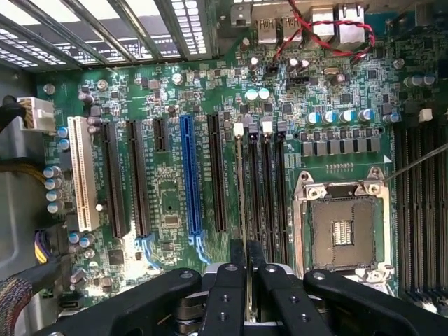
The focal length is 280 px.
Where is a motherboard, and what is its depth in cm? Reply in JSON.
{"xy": [176, 160], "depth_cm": 21.8}
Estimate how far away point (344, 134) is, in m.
0.215
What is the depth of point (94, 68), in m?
0.214
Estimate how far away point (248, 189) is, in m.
0.217
